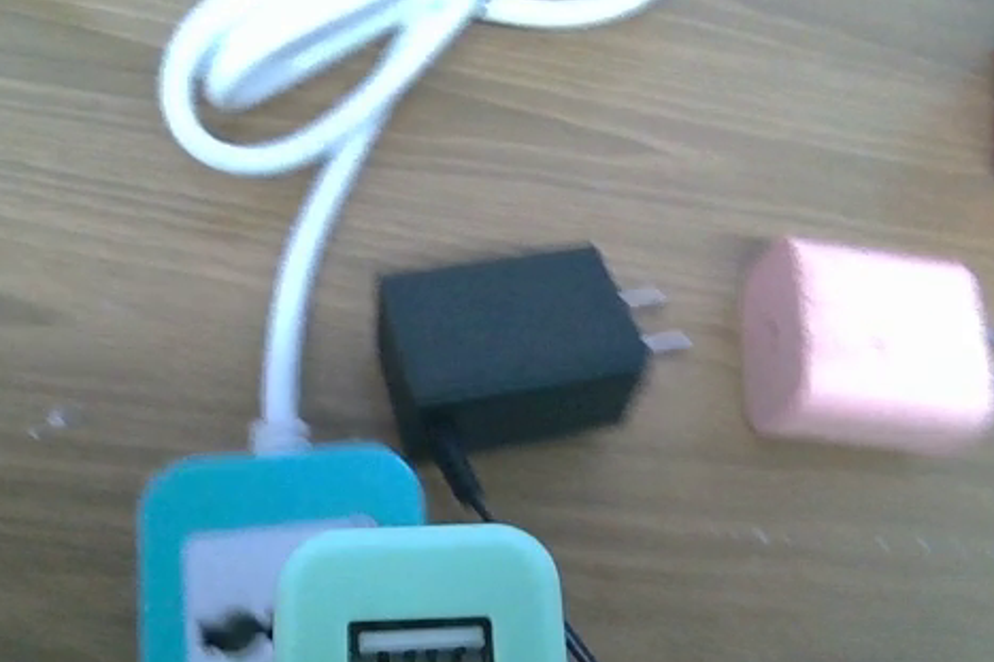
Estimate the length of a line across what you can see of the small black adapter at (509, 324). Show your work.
Physical size: about 3.7 cm
Edge pixels: (498, 261), (530, 439)
Size in the image = sqrt((530 - 498)^2 + (439 - 261)^2) = 181 px
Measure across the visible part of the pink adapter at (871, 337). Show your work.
Physical size: about 4.3 cm
Edge pixels: (859, 446), (881, 252)
Size in the image = sqrt((881 - 859)^2 + (446 - 252)^2) = 195 px
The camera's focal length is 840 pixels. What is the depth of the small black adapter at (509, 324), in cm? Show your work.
Distance = focal length * physical size / size in the image = 840 * 3.7 / 181 = 17.2 cm
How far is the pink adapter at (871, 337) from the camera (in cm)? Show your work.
Distance = focal length * physical size / size in the image = 840 * 4.3 / 195 = 18.5 cm
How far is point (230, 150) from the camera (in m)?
0.190
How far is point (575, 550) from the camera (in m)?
0.178
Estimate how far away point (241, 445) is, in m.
0.180
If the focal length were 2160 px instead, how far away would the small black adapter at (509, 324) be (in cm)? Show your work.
Distance = focal length * physical size / size in the image = 2160 * 3.7 / 181 = 44.2 cm
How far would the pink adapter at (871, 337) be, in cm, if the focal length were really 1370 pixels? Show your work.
Distance = focal length * physical size / size in the image = 1370 * 4.3 / 195 = 30.2 cm
